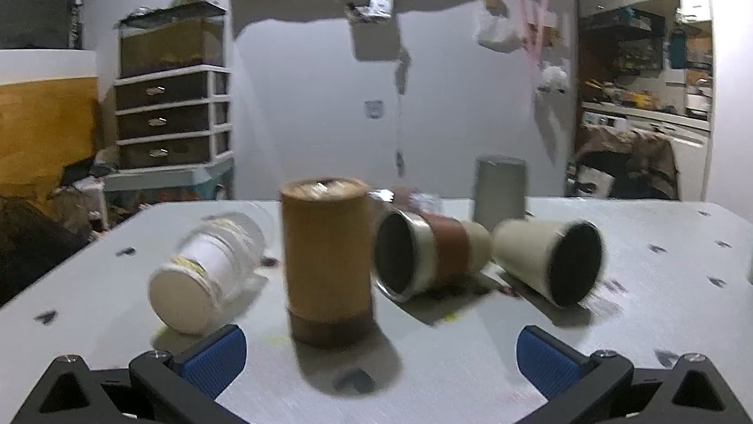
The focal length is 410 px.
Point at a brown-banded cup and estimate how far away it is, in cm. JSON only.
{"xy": [427, 253], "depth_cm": 35.3}
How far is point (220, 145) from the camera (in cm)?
116.5
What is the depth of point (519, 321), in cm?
34.2
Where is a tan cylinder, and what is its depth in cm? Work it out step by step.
Pixel: (326, 261)
Edge pixels: (325, 179), (334, 347)
Size in the image = √((334 − 325)² + (347 − 179)²) = 168 px
True size ≈ 12.9 cm
Depth = focal length × true size / size in the image = 410 × 12.9 / 168 = 31.5 cm
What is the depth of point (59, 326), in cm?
30.9
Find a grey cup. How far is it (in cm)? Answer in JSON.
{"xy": [499, 189], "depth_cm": 45.4}
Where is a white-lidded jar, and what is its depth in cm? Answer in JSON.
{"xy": [207, 272], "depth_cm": 31.6}
